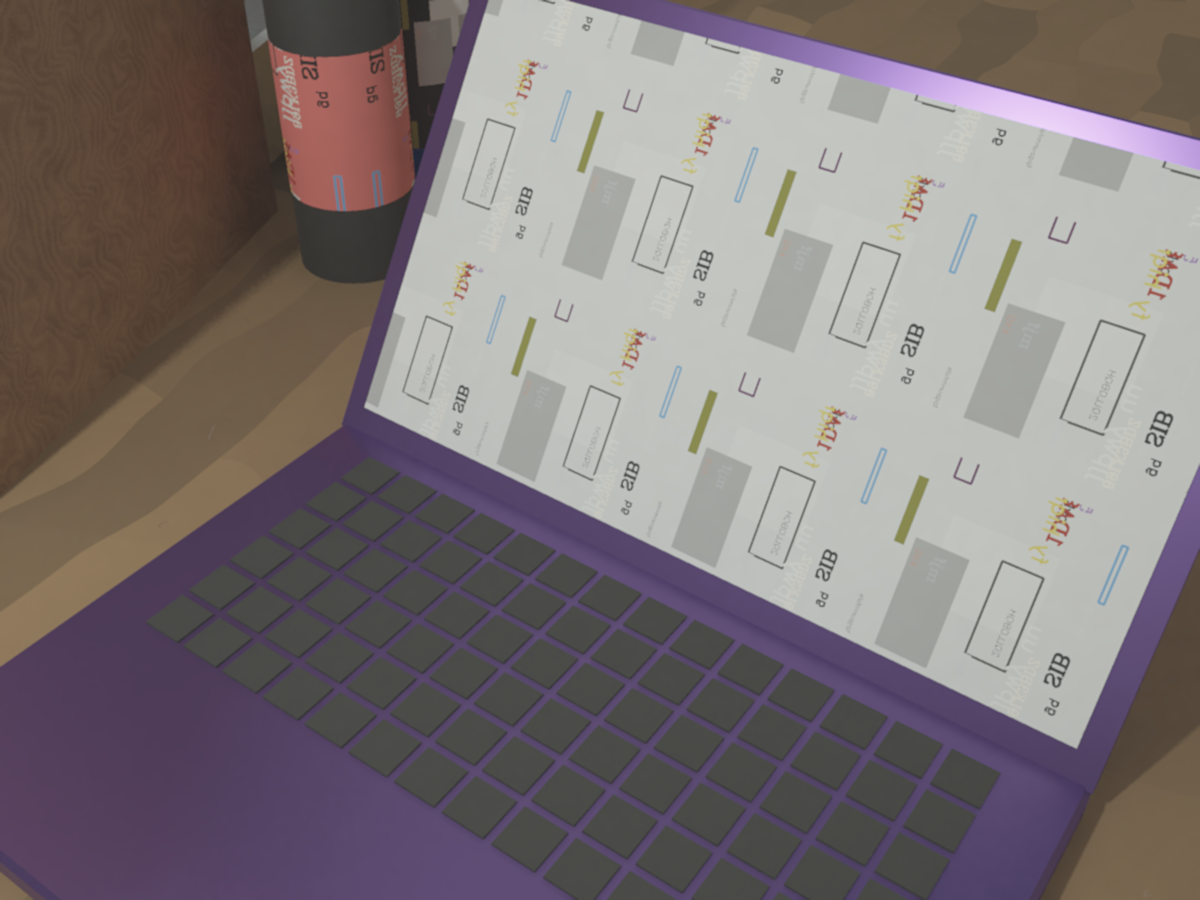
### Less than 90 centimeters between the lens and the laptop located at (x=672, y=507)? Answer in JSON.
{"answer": true}

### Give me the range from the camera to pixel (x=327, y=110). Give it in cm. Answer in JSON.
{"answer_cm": 59.6}

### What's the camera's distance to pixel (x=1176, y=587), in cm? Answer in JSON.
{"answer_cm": 39.3}

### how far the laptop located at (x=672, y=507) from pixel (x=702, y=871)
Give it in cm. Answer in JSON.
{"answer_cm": 13.6}

